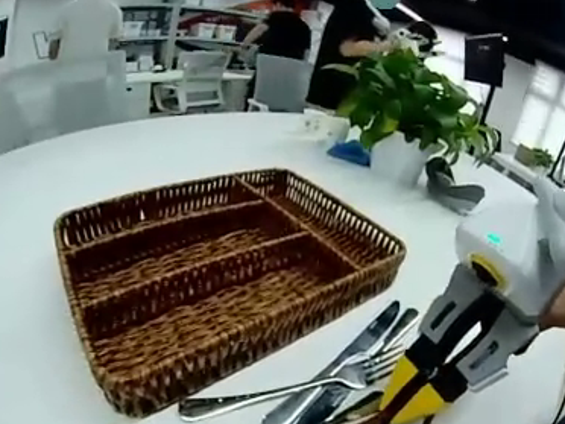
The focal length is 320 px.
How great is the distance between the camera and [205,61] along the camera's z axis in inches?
95.37

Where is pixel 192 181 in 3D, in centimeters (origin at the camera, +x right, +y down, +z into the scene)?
(-12.1, -4.5, 42.4)

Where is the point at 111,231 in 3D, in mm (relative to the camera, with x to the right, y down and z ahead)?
(-214, 14, 364)

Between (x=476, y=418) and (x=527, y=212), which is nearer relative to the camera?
(x=527, y=212)

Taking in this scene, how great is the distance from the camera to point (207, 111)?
263.4 centimetres

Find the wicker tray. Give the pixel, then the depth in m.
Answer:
(225,272), 0.303 m

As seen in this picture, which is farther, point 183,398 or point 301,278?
point 301,278

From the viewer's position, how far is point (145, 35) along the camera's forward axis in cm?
373.0

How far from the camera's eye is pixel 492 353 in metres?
0.168

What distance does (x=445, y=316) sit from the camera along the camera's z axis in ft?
0.683

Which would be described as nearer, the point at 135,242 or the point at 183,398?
the point at 183,398

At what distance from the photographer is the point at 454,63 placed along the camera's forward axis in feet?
14.221

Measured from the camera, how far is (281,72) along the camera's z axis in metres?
2.023

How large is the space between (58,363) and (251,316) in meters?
0.187

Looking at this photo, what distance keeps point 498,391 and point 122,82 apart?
3.881 ft

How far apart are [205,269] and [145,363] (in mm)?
101

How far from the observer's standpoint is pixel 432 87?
0.588 metres

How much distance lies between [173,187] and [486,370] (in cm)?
39.5
